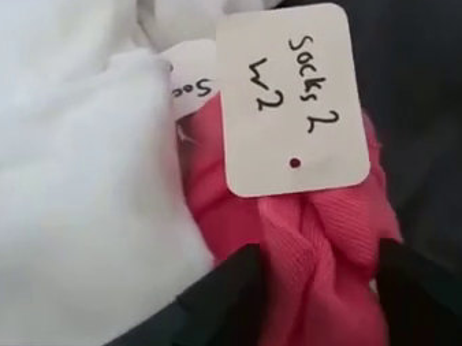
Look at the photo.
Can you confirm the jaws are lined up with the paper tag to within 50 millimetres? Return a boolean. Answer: true
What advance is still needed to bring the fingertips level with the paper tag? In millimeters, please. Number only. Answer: 11
